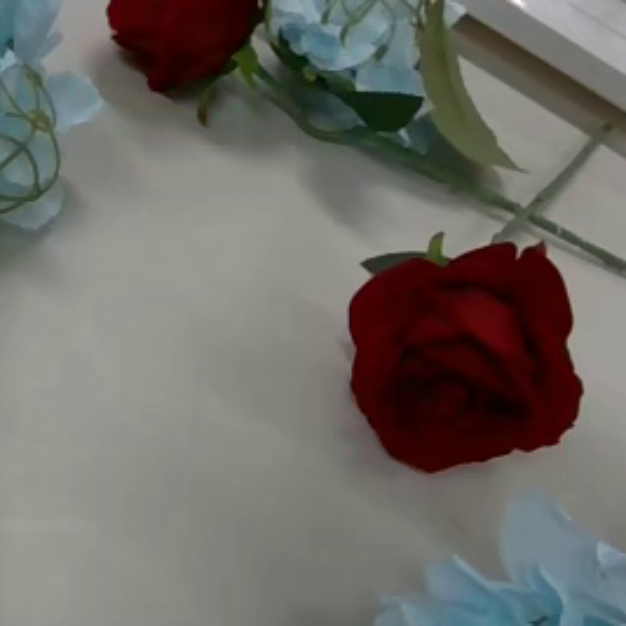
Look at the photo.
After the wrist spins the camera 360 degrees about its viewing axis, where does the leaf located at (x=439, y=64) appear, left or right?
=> right
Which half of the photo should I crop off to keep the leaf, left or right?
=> left
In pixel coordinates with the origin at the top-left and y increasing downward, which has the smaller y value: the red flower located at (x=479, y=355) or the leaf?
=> the leaf
